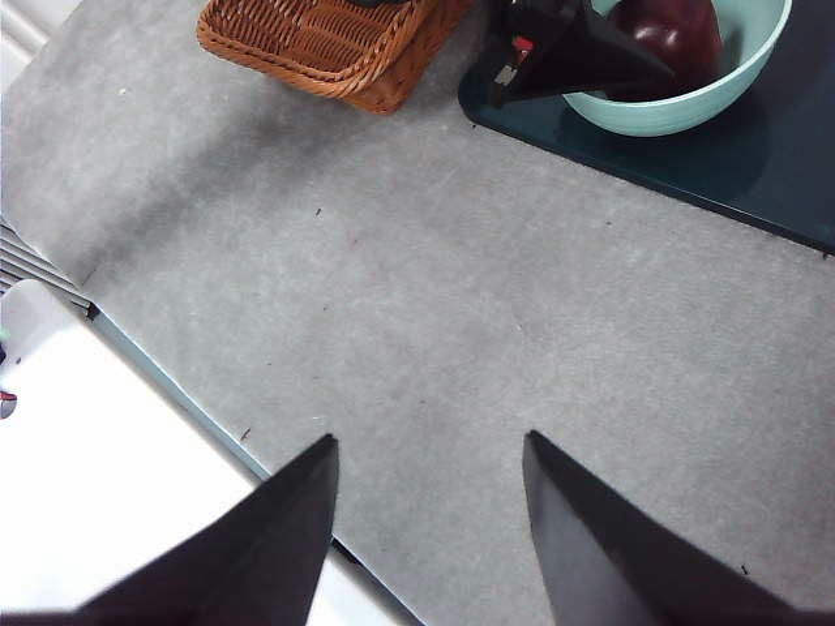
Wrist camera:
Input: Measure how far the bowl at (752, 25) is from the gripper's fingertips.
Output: 0.302 meters
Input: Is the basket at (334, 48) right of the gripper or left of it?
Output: left
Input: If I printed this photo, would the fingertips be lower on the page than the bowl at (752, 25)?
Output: yes
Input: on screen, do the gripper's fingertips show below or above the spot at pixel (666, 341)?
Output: below
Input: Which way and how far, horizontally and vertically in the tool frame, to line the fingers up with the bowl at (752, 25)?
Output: 0.166 meters to the right, 0.100 meters up
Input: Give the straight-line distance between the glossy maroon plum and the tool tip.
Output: 0.261 meters
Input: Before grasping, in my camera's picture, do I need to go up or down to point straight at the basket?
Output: up
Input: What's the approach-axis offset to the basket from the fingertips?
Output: 0.399 meters
